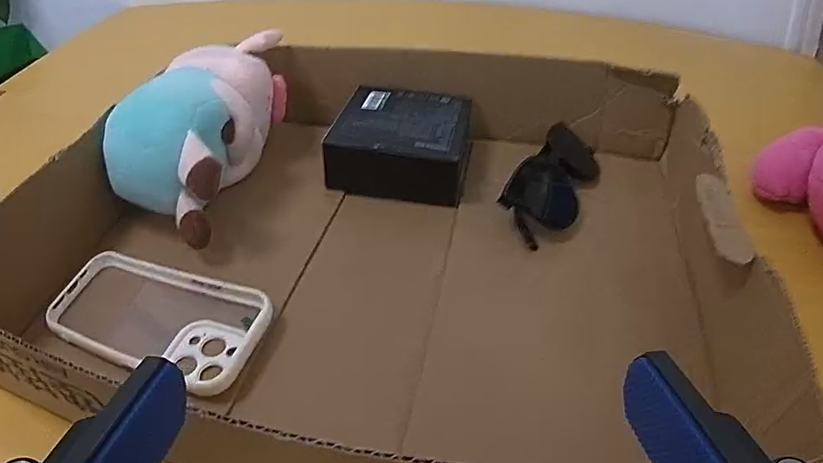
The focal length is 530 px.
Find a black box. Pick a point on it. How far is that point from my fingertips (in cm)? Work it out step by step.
Where the fingertips would meet: at (407, 348), depth ≈ 12.9 cm
Black box: at (402, 145), depth ≈ 37.2 cm
Ahead = object depth − fingertip depth = 37.2 − 12.9 = 24.3 cm
Right of the fingertips ≈ -0.1 cm
Down from the fingertips ≈ -7.6 cm
Total distance = √(ahead² + right² + down²) = √(24.3² + (-0.1)² + (-7.6)²) = 25.5 cm
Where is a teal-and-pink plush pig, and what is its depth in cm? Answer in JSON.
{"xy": [177, 139], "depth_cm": 32.0}
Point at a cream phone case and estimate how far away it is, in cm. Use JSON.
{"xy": [160, 308], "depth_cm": 30.5}
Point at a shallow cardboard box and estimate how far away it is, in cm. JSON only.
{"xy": [732, 312], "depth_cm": 25.1}
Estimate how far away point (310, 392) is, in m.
0.262
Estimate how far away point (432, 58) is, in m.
0.436
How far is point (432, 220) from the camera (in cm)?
37.3
